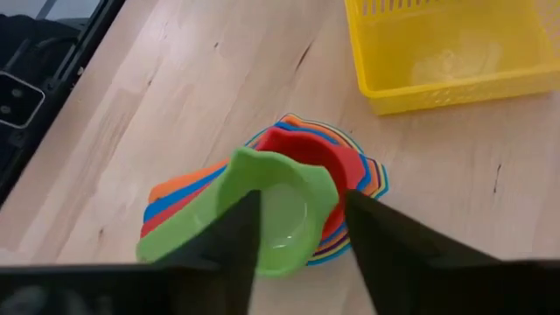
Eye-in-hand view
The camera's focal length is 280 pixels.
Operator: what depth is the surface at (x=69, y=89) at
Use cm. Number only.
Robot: 30.5
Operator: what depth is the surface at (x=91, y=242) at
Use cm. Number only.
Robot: 24.5
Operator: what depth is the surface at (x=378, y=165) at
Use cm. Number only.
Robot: 15.7
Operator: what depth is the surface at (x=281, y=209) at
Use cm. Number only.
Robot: 14.3
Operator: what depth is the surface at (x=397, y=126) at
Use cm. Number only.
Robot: 21.6
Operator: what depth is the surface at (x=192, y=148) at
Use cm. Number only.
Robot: 24.9
